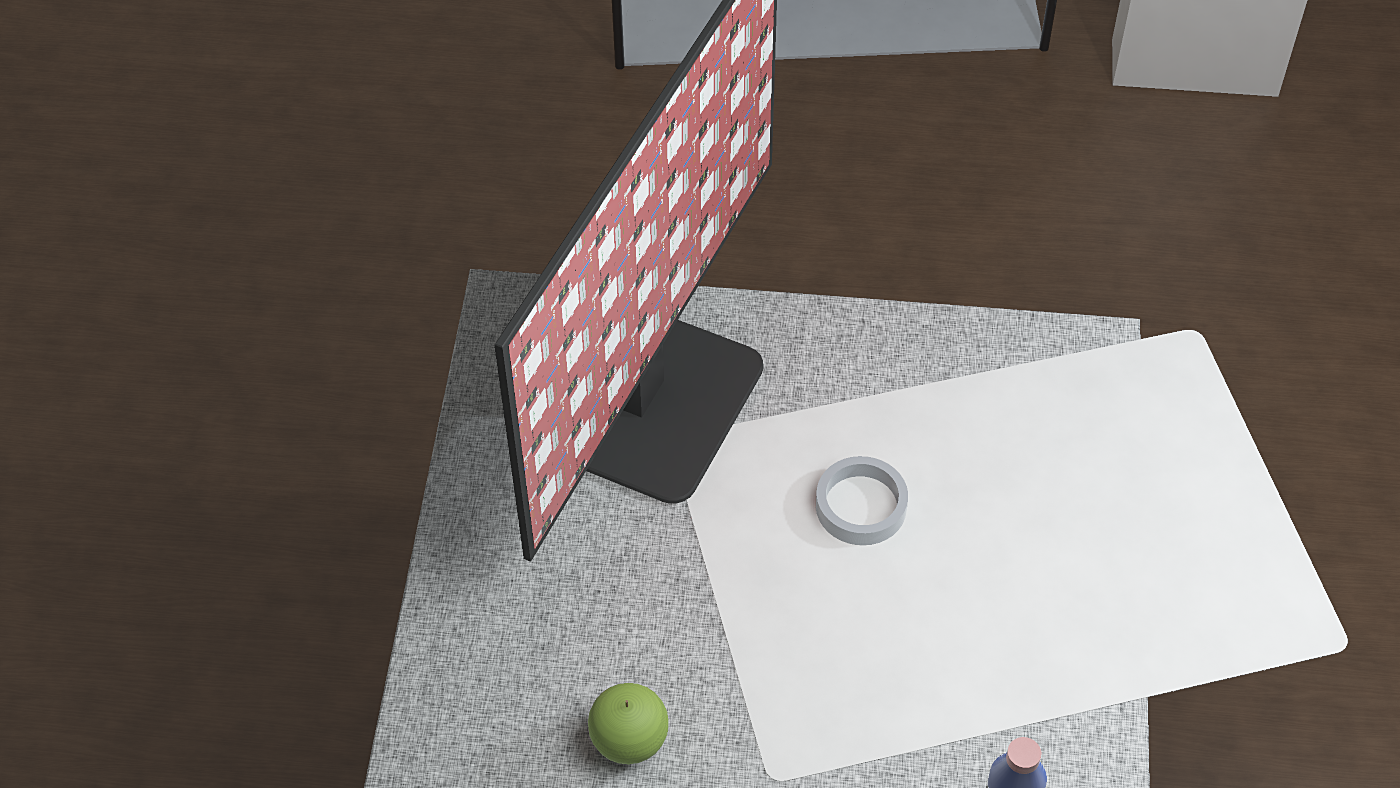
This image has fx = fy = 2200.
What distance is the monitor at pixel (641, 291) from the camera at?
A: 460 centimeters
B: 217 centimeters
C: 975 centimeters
B: 217 centimeters
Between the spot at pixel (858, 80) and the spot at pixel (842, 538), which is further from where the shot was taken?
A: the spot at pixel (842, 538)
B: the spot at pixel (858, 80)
B: the spot at pixel (858, 80)
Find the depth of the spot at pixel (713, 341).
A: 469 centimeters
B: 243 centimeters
B: 243 centimeters
